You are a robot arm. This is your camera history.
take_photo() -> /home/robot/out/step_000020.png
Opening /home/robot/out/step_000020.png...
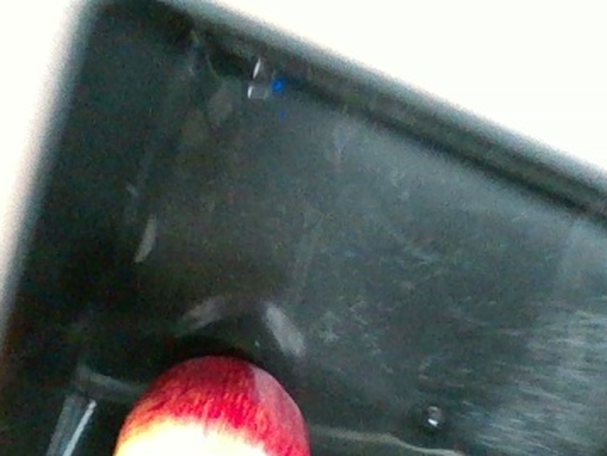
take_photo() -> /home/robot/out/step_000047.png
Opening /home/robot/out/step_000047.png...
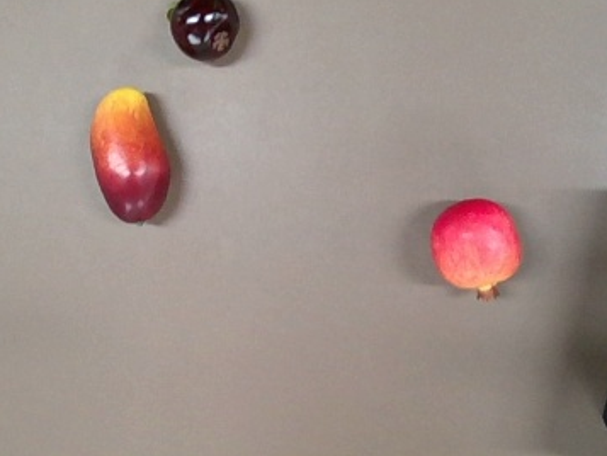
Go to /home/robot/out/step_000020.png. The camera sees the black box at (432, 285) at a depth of 0.271 m.
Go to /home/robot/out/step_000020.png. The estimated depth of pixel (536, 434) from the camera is 0.288 m.
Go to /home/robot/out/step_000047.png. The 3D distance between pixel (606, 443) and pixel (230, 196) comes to 0.425 m.
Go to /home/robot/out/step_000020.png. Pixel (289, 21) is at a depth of 0.246 m.
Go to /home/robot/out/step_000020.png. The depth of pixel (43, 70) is 0.251 m.
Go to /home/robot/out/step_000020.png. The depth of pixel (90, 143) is 0.187 m.
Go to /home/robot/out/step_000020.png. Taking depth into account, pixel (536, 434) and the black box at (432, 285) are 0.088 m apart.
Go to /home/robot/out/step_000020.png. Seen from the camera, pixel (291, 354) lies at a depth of 0.279 m.
